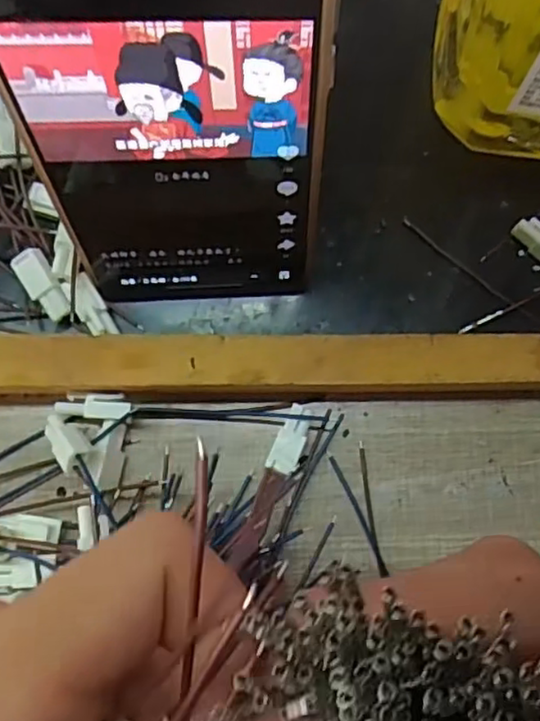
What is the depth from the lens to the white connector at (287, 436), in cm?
23.3
